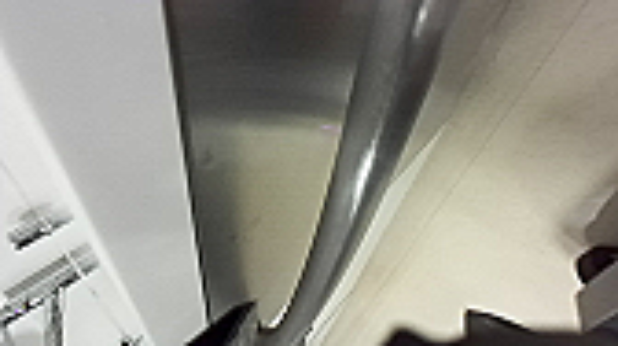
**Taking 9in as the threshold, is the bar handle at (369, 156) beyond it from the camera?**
No

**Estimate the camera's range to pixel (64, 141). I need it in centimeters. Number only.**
8.8

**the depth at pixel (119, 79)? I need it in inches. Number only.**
3.5

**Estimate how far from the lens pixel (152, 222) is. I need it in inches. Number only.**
5.3

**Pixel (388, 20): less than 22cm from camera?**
Yes

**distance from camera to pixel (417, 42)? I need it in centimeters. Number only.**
12.5

